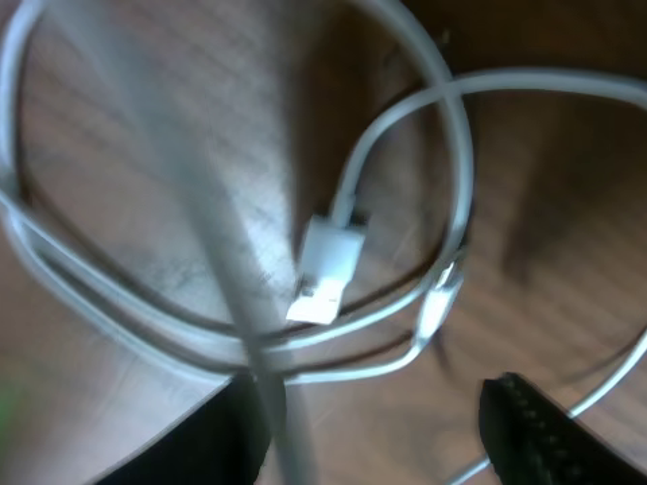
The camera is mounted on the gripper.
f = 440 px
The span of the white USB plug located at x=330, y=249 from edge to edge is 1.3 centimeters.
